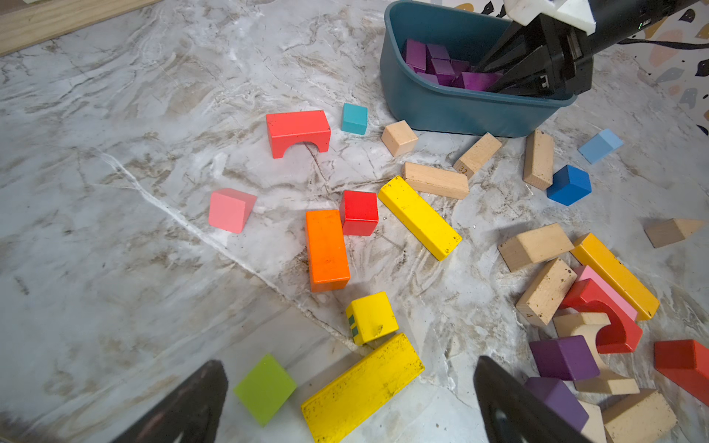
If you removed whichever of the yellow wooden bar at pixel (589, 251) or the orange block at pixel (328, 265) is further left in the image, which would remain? the yellow wooden bar
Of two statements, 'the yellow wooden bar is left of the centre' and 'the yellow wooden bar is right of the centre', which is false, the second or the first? the first
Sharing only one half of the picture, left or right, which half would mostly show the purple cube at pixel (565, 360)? right
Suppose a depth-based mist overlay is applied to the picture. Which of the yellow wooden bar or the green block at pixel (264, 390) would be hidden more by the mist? the yellow wooden bar
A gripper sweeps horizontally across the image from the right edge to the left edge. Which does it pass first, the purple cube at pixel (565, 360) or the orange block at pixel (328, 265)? the purple cube
